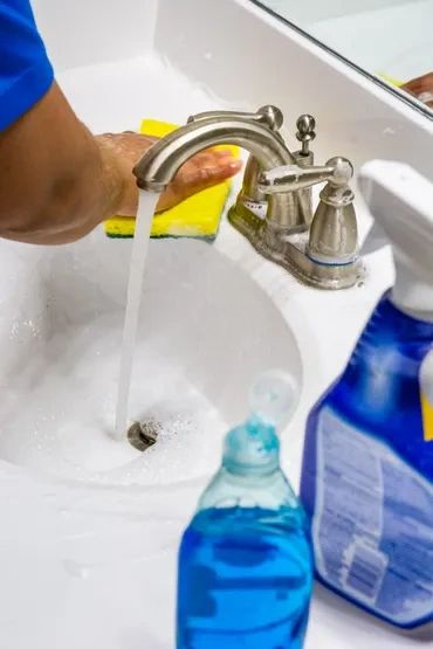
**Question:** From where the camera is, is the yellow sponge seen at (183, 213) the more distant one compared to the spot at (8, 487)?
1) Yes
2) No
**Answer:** 1

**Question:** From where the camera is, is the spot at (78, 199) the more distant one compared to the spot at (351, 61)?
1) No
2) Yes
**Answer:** 1

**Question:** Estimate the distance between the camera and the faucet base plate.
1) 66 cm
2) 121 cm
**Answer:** 2

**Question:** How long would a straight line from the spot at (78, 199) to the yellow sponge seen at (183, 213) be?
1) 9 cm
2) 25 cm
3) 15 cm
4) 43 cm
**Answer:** 3

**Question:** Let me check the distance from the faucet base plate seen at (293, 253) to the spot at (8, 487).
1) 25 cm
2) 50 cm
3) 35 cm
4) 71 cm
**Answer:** 3

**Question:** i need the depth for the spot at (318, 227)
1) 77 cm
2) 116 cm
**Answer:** 2

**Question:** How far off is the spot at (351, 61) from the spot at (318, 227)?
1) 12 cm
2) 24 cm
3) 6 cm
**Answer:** 2

